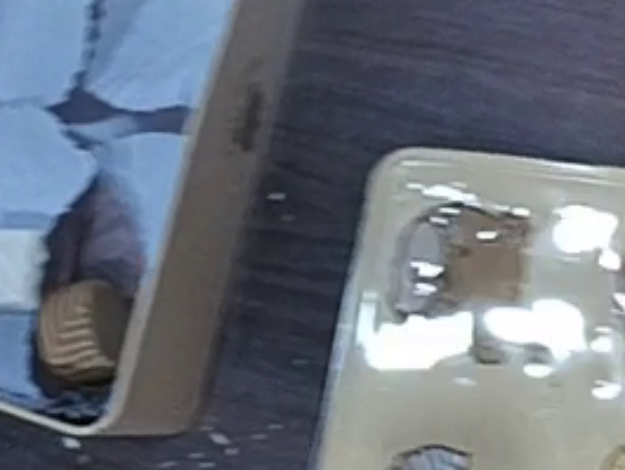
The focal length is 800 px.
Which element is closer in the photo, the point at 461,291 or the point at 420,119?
the point at 461,291

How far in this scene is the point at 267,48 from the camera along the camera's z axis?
8.94 inches

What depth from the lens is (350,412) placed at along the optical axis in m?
0.202

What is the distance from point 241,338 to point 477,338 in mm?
68

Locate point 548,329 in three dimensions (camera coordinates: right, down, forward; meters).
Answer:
(0.060, 0.024, 0.196)

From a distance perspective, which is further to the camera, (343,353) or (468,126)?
(468,126)

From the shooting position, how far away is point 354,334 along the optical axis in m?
0.206

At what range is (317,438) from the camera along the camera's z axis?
216mm

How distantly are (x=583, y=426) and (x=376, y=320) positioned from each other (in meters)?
0.060

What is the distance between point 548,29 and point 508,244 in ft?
0.232

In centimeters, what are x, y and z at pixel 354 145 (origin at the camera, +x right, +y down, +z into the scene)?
(1.2, -2.6, 23.4)

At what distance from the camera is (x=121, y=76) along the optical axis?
0.820 feet

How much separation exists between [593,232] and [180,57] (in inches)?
5.32

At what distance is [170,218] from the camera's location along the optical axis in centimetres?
18.8

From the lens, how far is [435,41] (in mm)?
235

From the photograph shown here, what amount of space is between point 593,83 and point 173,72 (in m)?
0.128

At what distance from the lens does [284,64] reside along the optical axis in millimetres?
241

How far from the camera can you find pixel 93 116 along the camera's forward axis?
0.249m

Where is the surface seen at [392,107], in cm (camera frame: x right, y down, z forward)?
(2.4, -3.7, 23.3)

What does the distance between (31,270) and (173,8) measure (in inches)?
3.73
